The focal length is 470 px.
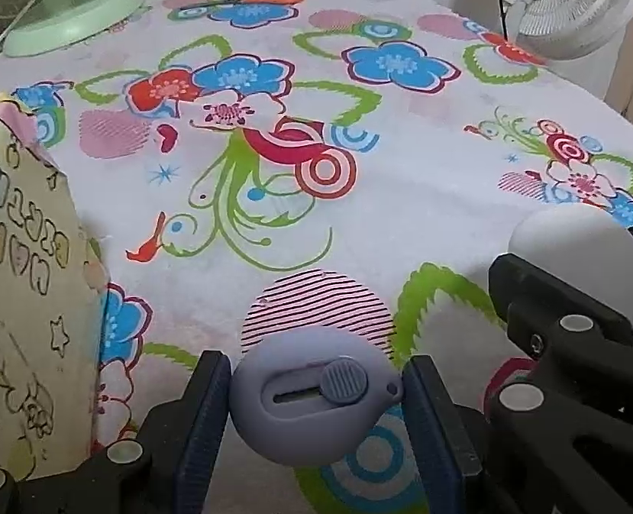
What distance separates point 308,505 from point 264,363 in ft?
0.172

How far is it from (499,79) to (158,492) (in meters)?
0.325

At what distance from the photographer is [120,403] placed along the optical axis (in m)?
0.154

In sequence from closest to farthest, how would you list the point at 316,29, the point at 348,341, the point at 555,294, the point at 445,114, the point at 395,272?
1. the point at 555,294
2. the point at 348,341
3. the point at 395,272
4. the point at 445,114
5. the point at 316,29

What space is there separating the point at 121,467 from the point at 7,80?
1.414ft

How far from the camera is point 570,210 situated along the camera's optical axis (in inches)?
5.17

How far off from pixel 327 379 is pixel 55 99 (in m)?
0.317

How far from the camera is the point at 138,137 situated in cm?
26.2

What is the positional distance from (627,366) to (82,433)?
0.151 meters

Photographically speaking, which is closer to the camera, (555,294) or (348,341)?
(555,294)

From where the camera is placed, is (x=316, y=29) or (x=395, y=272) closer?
(x=395, y=272)

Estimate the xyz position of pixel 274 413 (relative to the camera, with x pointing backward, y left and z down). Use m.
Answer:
(-0.111, 0.010, 0.039)

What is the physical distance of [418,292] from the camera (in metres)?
0.184

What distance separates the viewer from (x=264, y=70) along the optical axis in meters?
0.310

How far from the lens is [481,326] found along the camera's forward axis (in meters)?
0.173

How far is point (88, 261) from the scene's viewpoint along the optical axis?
166mm

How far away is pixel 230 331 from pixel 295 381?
0.065 metres

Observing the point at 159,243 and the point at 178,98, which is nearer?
the point at 159,243

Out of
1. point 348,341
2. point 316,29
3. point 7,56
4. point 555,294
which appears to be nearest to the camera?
point 555,294

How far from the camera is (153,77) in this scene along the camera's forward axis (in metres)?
0.316

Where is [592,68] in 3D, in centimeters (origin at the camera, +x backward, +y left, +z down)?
(-102.1, -73.7, -49.5)

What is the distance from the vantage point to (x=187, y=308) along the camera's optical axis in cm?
18.2

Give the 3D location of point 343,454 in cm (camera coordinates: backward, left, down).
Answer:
(-11.1, -0.7, 4.9)
